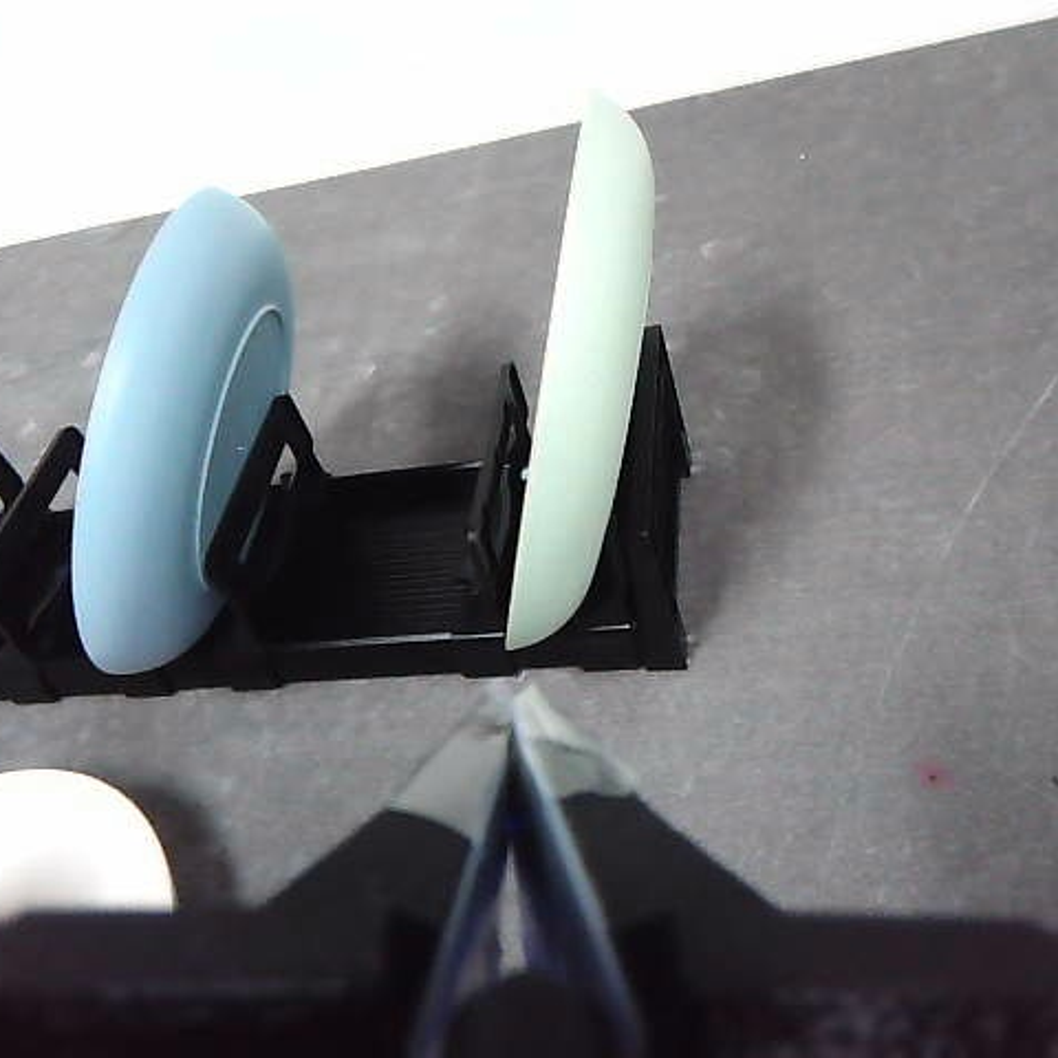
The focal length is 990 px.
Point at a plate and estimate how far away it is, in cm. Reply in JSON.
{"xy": [195, 369], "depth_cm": 33.4}
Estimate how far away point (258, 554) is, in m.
0.455
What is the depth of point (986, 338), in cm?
46.2
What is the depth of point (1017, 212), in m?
0.518
